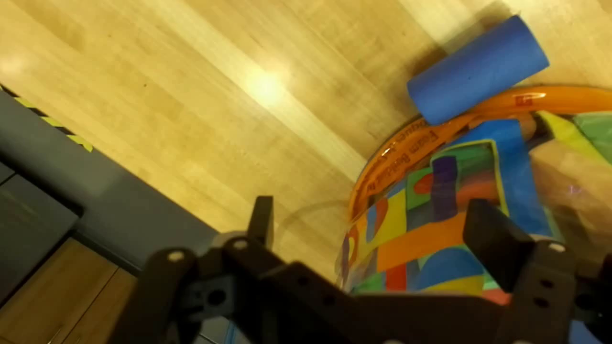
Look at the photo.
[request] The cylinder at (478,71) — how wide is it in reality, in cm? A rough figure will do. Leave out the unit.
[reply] 4
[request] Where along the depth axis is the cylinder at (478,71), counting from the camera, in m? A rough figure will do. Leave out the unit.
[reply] 0.21
